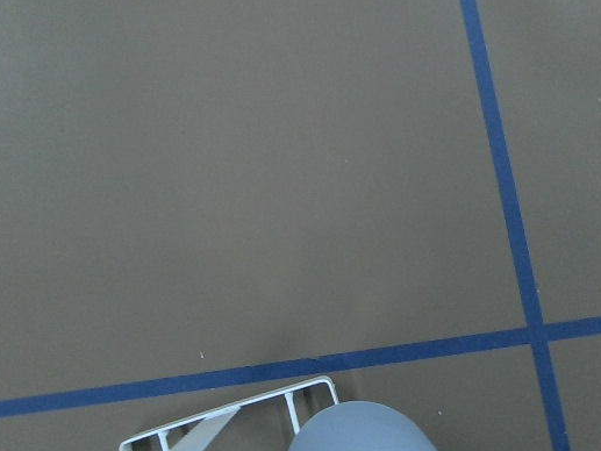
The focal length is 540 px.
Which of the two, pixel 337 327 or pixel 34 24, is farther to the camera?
pixel 34 24

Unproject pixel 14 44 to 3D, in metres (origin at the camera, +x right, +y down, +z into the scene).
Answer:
(-0.198, -0.125, 0.372)

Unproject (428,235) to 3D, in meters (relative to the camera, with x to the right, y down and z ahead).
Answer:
(0.079, 0.006, 0.333)

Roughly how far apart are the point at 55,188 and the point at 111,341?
0.351 feet

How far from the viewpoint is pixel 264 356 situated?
33.4cm

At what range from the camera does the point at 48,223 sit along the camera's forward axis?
355mm

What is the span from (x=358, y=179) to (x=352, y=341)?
3.95 inches

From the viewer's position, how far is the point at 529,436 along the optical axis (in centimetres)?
31.5

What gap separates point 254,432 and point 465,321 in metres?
0.144

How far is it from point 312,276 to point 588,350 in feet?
0.555

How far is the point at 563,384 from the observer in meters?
0.316

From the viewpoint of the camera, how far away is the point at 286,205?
343mm

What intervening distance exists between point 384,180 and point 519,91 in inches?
4.05

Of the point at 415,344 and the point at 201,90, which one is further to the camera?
the point at 201,90

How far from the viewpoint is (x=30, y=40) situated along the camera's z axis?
0.371 m

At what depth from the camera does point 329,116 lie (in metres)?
0.347

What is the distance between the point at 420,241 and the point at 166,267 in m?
0.160

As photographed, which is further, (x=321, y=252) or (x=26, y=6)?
(x=26, y=6)

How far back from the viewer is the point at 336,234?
338mm

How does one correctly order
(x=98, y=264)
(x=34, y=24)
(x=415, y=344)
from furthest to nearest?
(x=34, y=24) > (x=98, y=264) > (x=415, y=344)

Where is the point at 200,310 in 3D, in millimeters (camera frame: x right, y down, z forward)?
(-63, 53, 340)

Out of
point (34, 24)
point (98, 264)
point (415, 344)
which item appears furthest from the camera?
point (34, 24)

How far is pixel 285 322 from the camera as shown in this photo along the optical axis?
1.098ft
